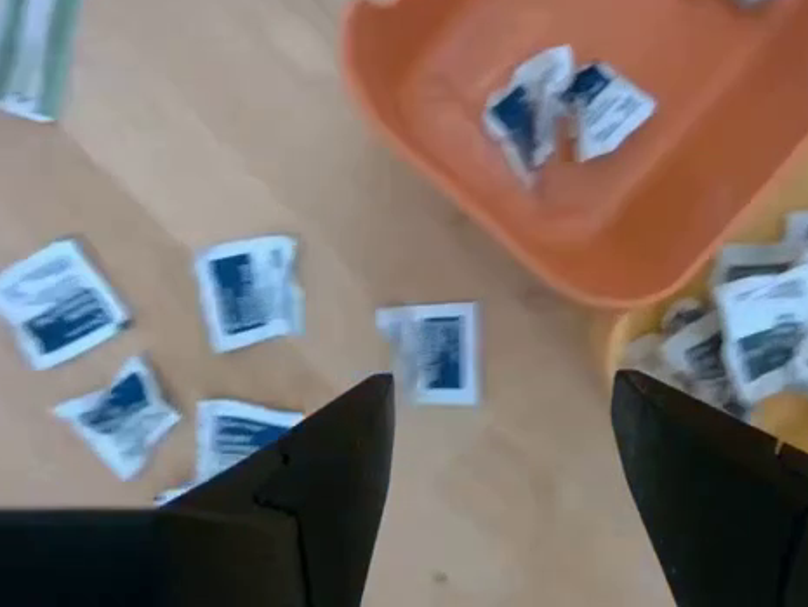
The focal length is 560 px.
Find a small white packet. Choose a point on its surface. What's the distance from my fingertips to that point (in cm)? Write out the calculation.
Where the fingertips would meet: pixel (501, 393), depth ~ 10.9 cm
Small white packet: pixel (52, 296), depth ~ 25.4 cm
Ahead = object depth - fingertip depth = 25.4 - 10.9 = 14.5 cm
Right of the fingertips ~ -19.1 cm
Down from the fingertips ~ -1.9 cm
Distance = sqrt(ahead**2 + right**2 + down**2) = sqrt(14.5**2 + (-19.1)**2 + (-1.9)**2) = 24.1 cm
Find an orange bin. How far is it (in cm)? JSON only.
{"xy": [621, 223], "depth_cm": 25.3}
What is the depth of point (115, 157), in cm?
24.9
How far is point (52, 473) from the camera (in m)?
0.267
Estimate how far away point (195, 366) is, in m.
0.263
